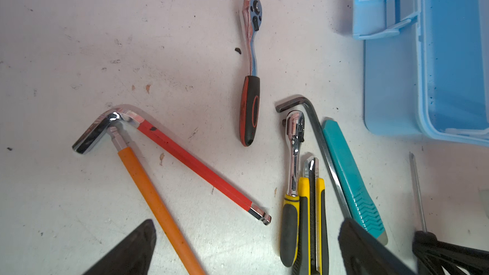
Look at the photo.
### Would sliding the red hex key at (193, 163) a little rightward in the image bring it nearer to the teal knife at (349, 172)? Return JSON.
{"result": "yes"}

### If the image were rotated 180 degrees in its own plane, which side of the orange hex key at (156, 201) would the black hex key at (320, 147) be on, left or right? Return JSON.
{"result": "left"}

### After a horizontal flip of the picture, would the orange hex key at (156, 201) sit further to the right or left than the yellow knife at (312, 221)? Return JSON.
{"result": "right"}

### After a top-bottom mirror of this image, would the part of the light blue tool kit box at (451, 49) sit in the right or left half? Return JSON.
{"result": "right"}

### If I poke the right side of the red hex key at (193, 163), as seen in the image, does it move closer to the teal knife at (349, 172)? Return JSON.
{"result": "no"}

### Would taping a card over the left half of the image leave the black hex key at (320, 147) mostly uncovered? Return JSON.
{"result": "yes"}

